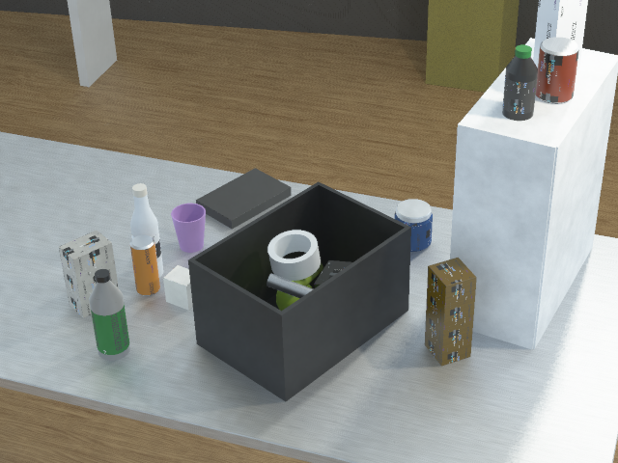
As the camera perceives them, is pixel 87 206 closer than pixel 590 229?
No

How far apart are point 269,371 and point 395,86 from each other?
317.7cm

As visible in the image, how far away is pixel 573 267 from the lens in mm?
2559

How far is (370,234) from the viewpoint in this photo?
249.3cm

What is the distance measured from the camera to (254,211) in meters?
2.83

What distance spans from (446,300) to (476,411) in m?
0.22

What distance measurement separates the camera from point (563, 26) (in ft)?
7.55

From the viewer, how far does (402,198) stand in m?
4.56

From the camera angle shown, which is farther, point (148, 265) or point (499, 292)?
point (148, 265)

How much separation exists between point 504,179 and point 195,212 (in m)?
0.81

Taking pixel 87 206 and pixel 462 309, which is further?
pixel 87 206

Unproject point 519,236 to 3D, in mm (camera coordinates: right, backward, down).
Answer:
(408, -2282, 10)

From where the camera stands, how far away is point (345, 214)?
2.52 metres

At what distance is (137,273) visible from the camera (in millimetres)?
2558

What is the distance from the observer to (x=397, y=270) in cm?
243.0

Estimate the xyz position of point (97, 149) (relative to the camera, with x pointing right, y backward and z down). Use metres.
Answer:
(-0.561, -3.106, -0.216)

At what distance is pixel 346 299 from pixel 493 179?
374mm
